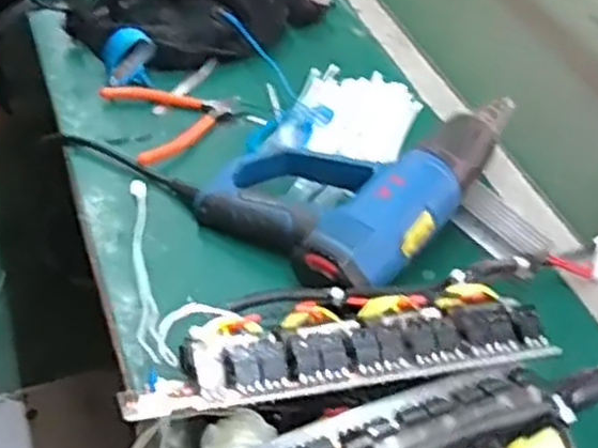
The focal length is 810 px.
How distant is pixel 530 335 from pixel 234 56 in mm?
524

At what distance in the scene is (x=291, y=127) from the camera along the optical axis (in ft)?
2.840

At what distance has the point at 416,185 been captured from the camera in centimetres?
70.2

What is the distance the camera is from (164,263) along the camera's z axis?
72.7cm

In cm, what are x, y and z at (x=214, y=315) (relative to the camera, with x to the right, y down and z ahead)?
(-5.9, 6.5, 57.3)

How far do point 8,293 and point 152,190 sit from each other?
96.9cm

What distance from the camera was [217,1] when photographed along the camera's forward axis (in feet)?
3.306

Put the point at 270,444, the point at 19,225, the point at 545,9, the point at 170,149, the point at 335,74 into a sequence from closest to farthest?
1. the point at 270,444
2. the point at 170,149
3. the point at 335,74
4. the point at 545,9
5. the point at 19,225

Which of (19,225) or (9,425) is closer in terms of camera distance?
(9,425)

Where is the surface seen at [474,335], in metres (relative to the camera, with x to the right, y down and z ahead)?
(0.120, 0.076, 0.561)

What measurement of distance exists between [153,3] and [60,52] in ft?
0.482

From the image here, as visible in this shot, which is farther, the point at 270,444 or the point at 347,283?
the point at 347,283

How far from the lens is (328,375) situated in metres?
0.524

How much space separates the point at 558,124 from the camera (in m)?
1.143

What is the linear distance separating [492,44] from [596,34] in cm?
13.7

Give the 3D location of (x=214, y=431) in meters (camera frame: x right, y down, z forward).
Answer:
(-0.057, 0.141, 0.556)

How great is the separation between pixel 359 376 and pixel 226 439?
100 millimetres

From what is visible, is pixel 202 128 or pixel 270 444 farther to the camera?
pixel 202 128

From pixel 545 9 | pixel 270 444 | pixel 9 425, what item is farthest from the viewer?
pixel 9 425

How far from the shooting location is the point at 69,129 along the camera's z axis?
82.4 centimetres

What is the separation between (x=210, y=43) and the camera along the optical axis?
96.7 cm

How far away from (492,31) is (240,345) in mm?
764

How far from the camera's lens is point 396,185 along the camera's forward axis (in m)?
0.698
